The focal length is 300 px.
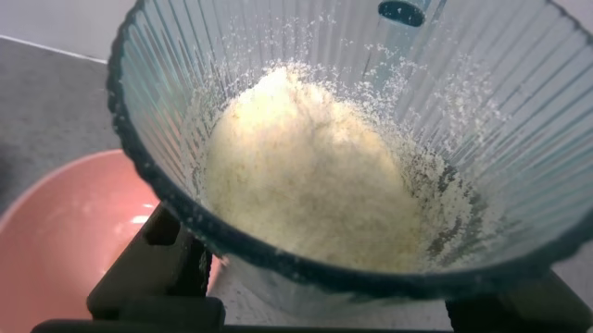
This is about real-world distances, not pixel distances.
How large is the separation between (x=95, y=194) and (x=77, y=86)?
172mm

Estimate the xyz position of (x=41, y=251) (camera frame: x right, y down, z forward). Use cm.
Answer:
(-18.5, 5.9, 21.7)

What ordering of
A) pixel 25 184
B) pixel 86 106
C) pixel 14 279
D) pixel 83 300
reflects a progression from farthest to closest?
pixel 86 106
pixel 25 184
pixel 83 300
pixel 14 279

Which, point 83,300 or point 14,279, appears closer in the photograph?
point 14,279

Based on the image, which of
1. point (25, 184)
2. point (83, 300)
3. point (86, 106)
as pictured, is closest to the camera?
point (83, 300)

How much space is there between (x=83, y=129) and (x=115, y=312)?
31.2 cm

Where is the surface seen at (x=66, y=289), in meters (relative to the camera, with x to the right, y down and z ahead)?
(-0.171, 0.089, 0.223)

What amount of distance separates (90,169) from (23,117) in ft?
0.512

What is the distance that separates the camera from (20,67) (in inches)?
13.26

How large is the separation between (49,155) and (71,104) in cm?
6.7

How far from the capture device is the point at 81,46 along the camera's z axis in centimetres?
34.1

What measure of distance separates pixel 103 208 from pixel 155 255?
20.9 cm

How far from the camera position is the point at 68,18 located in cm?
31.3

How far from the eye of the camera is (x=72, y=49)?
13.64 inches

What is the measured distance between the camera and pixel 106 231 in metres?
0.251

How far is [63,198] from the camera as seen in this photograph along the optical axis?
224 mm

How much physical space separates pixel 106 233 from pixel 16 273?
0.061m

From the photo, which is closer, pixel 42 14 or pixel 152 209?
pixel 152 209

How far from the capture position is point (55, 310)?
0.679 ft

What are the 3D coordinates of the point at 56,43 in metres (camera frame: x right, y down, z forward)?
(-0.274, -0.147, 0.343)

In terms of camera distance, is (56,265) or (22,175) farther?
(22,175)

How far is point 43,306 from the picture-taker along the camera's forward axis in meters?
0.202

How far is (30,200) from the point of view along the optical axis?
207 millimetres
